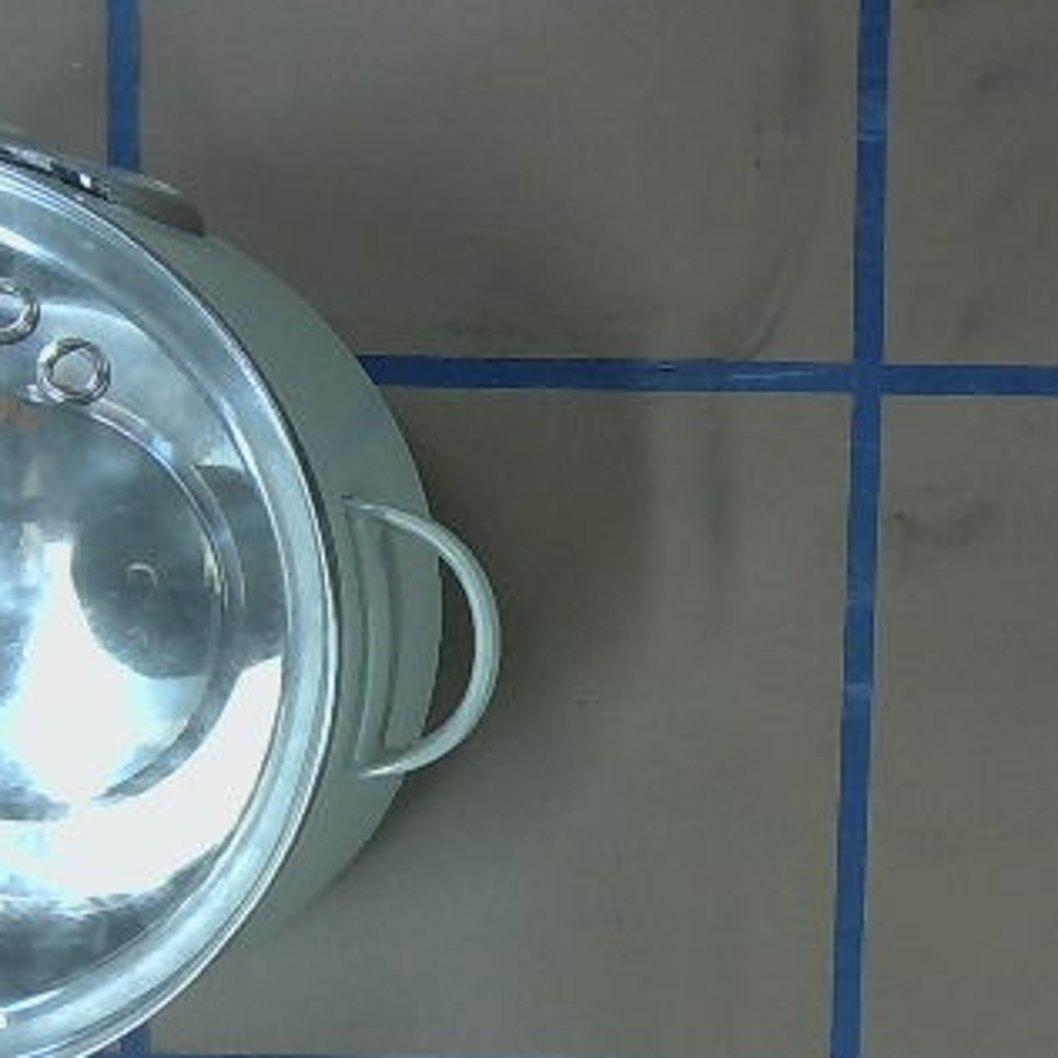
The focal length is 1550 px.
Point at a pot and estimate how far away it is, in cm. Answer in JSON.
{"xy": [51, 587], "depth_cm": 40.6}
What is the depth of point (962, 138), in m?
0.50
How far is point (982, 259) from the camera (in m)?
0.50
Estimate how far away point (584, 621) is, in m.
0.52
